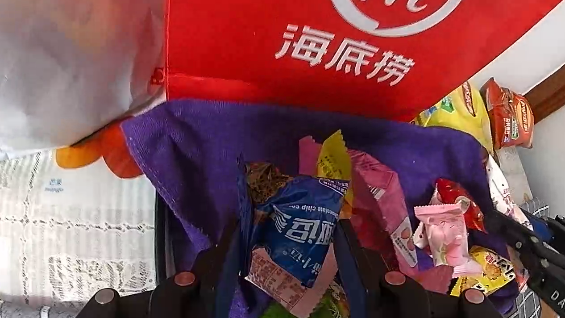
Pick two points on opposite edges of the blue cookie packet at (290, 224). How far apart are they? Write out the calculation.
Actual size ≈ 4.1 cm
Edges: (239, 212), (332, 235)
Size in the image = sqrt((332 - 239)^2 + (235 - 212)^2) = 96 px
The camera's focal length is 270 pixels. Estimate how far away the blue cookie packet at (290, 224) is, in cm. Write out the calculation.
Depth = focal length * actual size / size in the image = 270 * 4.1 / 96 = 11.5 cm
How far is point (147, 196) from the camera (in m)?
0.168
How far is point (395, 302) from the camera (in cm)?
6.5
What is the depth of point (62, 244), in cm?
12.7
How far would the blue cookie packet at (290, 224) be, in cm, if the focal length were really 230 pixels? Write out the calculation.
Depth = focal length * actual size / size in the image = 230 * 4.1 / 96 = 9.8 cm
